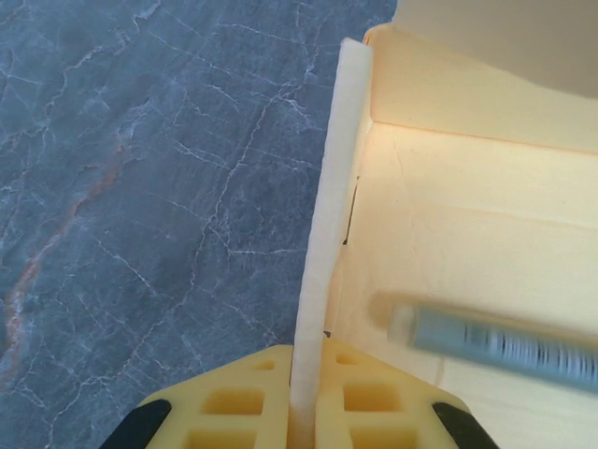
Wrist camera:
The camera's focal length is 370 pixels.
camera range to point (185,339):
12.2 centimetres.
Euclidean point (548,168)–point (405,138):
4.0 centimetres.
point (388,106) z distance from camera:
10.2 centimetres.
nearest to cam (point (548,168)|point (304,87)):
Point (548,168).
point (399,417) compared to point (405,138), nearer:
Point (399,417).
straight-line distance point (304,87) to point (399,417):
10.4 centimetres.
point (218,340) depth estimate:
12.0 centimetres.
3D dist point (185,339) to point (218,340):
1.1 centimetres.
